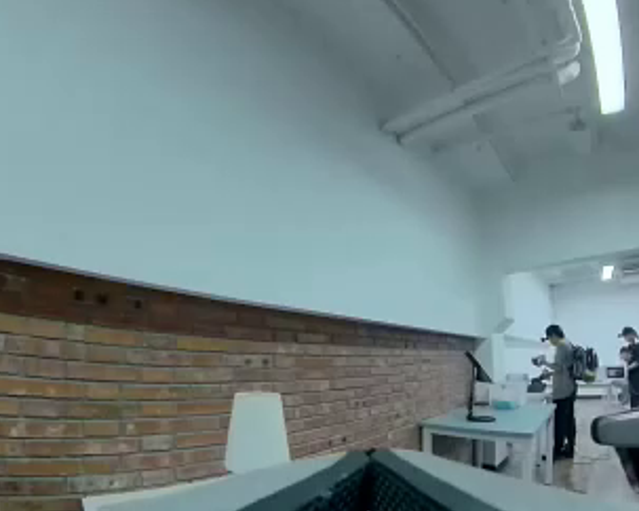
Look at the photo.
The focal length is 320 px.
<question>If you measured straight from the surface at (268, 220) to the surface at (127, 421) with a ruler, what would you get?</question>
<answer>Somewhere around 89.9 cm.</answer>
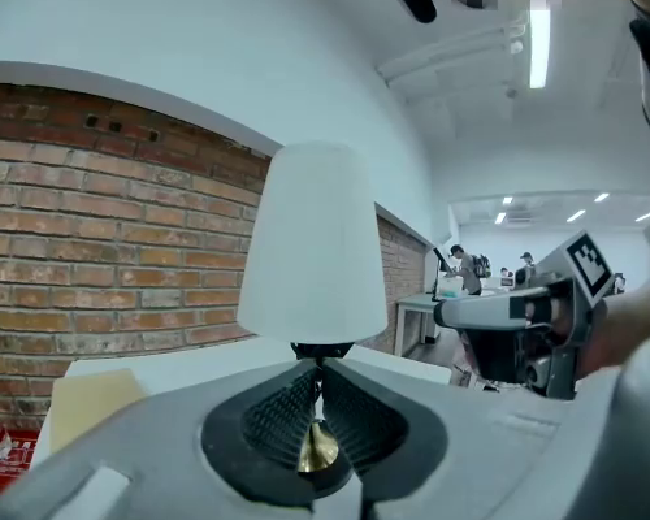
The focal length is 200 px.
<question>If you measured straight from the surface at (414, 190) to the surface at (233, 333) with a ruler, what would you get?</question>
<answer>Somewhere around 198.4 cm.</answer>
